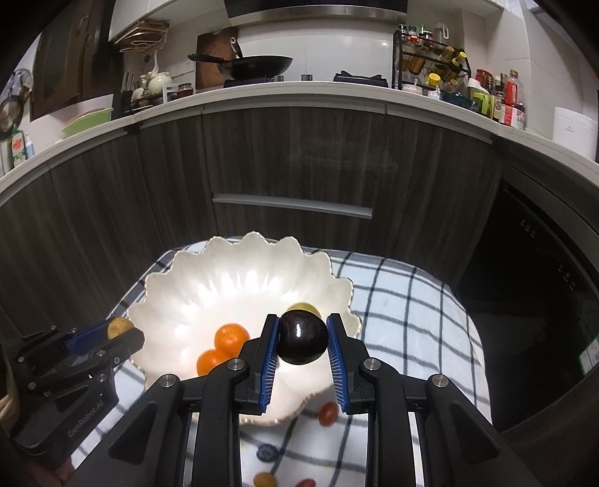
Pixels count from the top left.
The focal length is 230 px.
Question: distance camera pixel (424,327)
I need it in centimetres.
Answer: In this image, the depth of pixel (424,327) is roughly 29.0cm.

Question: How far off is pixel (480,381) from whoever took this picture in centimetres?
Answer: The depth of pixel (480,381) is 20.4cm.

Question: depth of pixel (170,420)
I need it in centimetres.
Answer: Seen from the camera, pixel (170,420) lies at a depth of 4.7cm.

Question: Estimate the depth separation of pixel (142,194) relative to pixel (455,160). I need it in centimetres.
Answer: Along the optical axis, pixel (142,194) is offset behind pixel (455,160) by 29.8cm.

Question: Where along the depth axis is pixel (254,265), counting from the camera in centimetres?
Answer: Seen from the camera, pixel (254,265) lies at a depth of 35.7cm.

